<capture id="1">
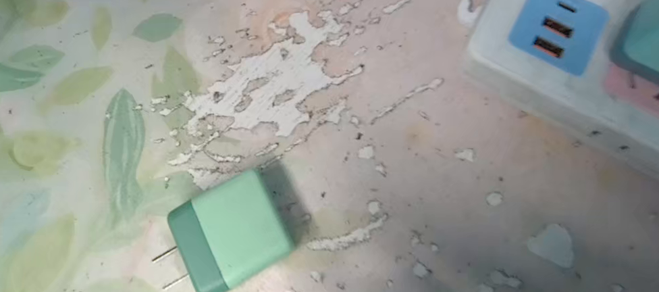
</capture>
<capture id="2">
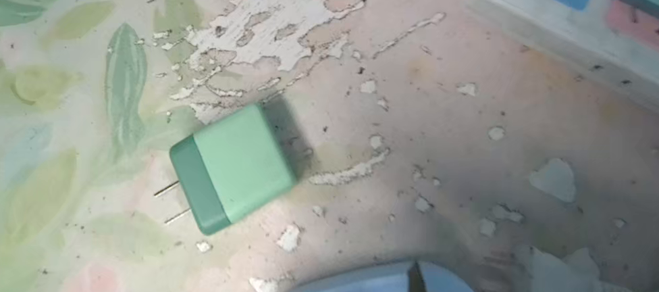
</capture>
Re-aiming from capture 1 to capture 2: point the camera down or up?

down

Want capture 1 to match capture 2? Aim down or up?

down

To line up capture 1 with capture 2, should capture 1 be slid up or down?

up

